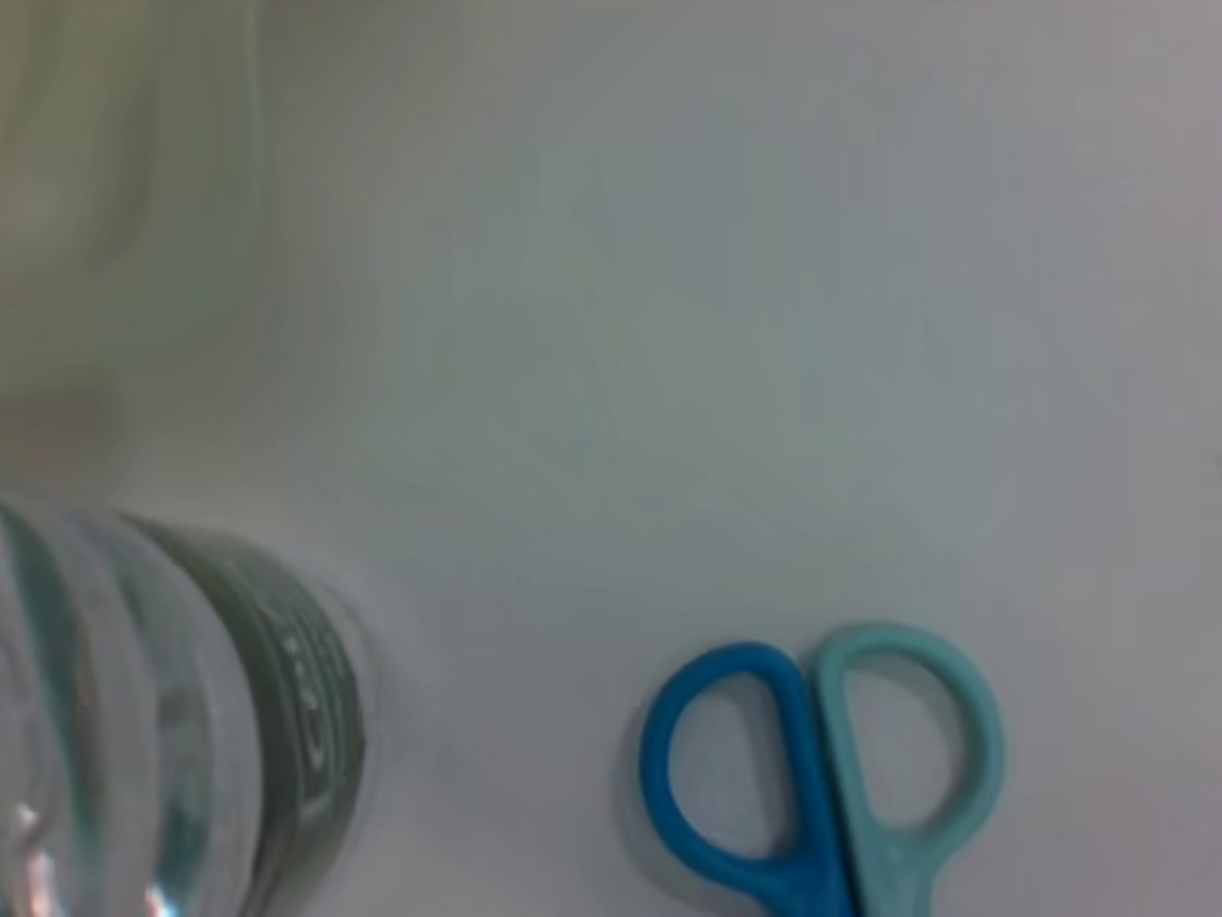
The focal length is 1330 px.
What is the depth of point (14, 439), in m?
0.215
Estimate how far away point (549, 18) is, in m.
0.224
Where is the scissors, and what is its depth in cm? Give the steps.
Location: (850, 863)
Opposite edges: (639, 771), (1003, 771)
Size in pixels = 1003 - 639 = 364 px
True size ~ 5.4 cm
Distance = focal length * true size / size in pixels = 1330 * 5.4 / 364 = 19.7 cm
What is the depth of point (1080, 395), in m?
0.210
